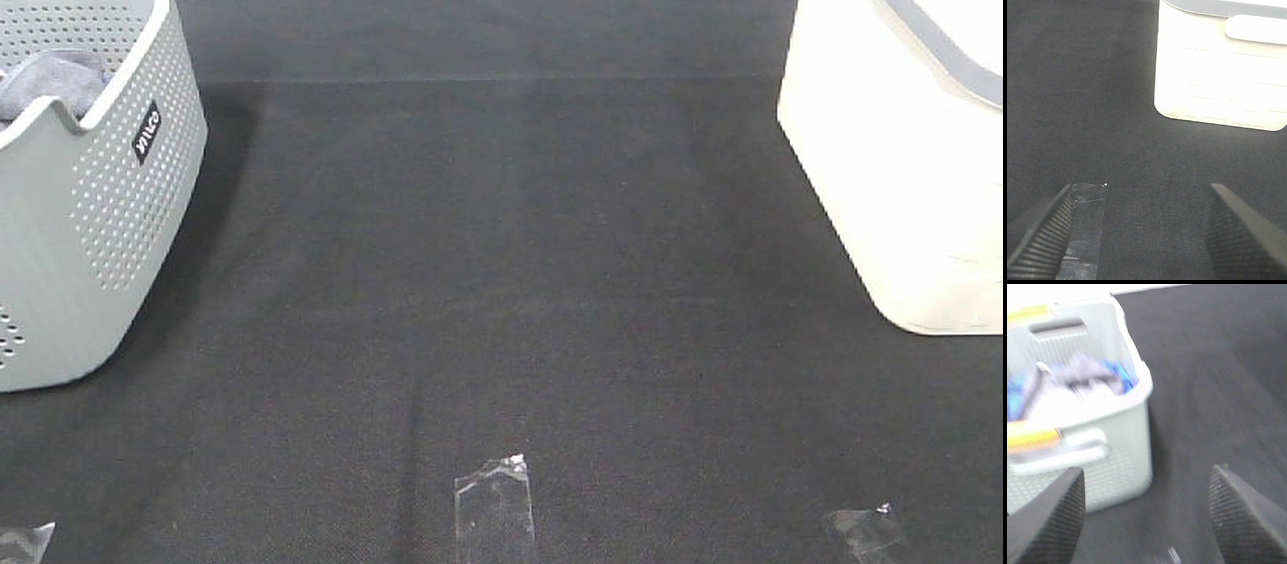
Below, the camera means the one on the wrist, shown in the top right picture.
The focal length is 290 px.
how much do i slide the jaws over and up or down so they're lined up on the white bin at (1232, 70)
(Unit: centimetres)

12.5 to the right, 1.0 up

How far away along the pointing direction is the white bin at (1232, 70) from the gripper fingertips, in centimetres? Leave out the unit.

27.1

